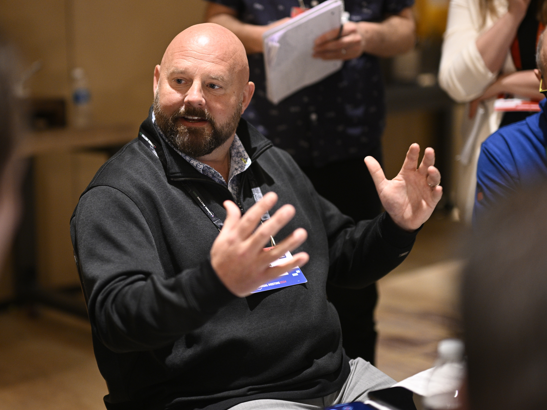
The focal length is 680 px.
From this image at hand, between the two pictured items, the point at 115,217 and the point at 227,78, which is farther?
the point at 227,78

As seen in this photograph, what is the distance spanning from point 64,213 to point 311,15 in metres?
2.64

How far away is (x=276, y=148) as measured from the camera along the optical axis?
2.03m

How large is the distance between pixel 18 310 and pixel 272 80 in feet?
8.85

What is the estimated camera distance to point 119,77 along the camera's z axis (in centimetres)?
427

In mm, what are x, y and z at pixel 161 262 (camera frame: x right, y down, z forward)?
(-262, 135, 1583)

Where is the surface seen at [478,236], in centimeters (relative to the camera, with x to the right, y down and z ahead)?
(22, 3, 74)

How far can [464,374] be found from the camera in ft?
2.44

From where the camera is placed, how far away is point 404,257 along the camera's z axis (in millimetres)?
1856

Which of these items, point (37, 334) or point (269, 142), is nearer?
point (269, 142)

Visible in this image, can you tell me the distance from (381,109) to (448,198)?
3996 mm

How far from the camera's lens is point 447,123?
6419 millimetres

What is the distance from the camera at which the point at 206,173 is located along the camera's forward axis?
1759mm

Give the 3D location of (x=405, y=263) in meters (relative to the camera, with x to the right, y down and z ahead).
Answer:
(0.97, 0.43, 5.01)

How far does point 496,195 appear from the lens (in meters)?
2.09

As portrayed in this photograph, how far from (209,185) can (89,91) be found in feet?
8.87

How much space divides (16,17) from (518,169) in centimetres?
312

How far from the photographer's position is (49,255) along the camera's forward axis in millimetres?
4315

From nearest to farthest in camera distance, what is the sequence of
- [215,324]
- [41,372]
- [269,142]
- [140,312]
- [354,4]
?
[140,312] → [215,324] → [269,142] → [354,4] → [41,372]

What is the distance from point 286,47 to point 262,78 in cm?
25

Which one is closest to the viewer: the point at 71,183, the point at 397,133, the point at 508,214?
the point at 508,214

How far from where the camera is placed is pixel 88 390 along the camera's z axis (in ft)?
10.1

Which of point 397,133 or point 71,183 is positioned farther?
point 397,133
